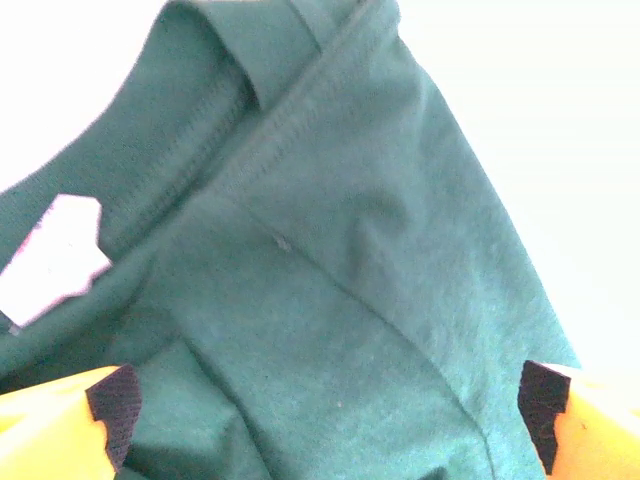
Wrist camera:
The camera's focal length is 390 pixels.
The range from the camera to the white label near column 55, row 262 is 10 centimeters.
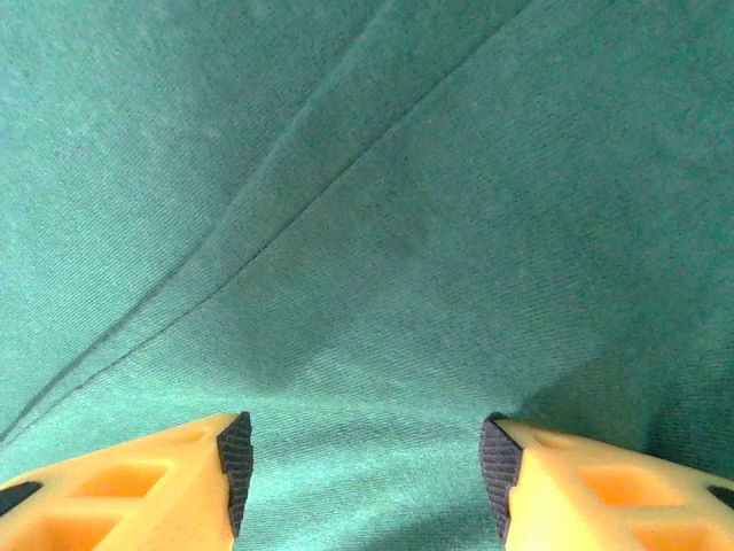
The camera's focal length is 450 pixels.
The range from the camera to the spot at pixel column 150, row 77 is 8 centimeters.
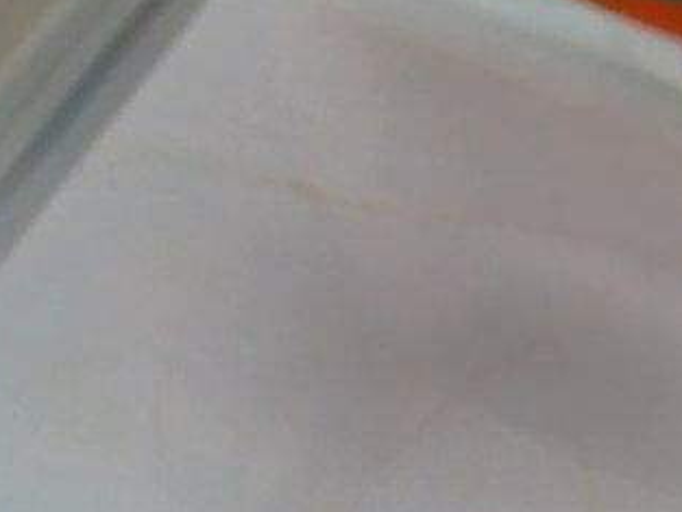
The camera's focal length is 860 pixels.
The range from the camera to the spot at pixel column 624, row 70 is 24 centimeters.
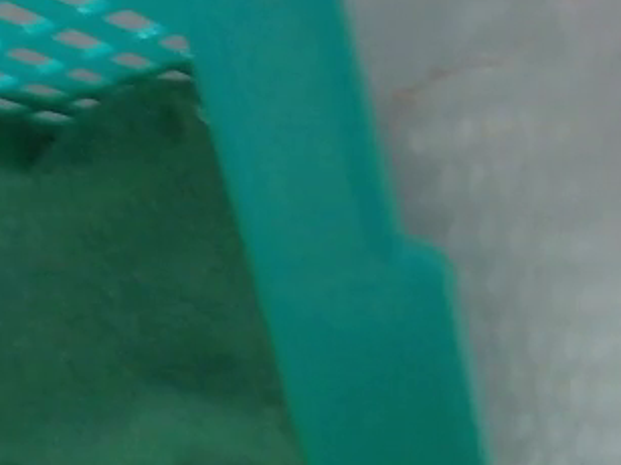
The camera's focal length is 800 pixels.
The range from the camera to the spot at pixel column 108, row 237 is 18 centimeters.
